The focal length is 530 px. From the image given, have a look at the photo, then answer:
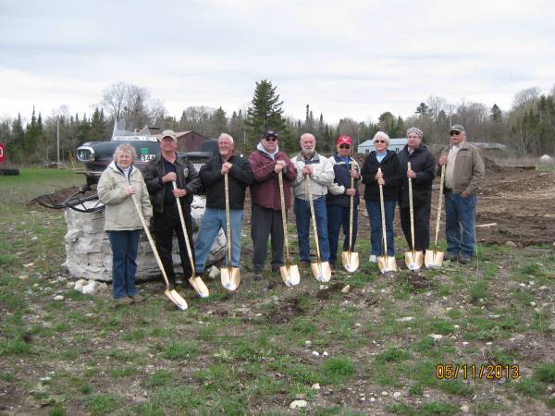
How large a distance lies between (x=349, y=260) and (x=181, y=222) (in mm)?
2793

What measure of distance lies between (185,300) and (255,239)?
1.47 m

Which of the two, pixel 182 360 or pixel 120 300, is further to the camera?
pixel 120 300

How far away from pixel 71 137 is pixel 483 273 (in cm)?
7099

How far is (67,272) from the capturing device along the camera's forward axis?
28.2 ft

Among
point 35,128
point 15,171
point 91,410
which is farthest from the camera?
point 35,128

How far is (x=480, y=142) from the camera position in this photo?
7562 cm

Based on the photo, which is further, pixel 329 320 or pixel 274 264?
pixel 274 264

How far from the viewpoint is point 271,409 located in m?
4.25

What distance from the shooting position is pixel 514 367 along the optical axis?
491cm

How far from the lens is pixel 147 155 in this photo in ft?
37.8

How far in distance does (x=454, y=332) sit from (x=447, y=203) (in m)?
3.44

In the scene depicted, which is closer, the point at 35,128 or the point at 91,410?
the point at 91,410

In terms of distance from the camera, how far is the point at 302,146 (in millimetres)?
8078

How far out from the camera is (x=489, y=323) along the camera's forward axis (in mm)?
6035

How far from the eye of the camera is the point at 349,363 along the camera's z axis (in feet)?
16.6

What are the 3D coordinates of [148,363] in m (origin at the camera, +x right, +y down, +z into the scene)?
(-1.28, 1.54, 5.24)

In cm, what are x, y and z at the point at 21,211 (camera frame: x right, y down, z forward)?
(-780, 10, 1614)

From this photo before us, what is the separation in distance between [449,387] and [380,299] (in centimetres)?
255

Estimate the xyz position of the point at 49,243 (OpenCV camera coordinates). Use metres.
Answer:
(-4.51, 0.70, 10.46)

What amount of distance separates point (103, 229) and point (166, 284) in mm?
1655

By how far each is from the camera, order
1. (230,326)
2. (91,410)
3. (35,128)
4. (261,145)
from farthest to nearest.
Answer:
1. (35,128)
2. (261,145)
3. (230,326)
4. (91,410)

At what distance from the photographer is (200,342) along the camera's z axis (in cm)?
575
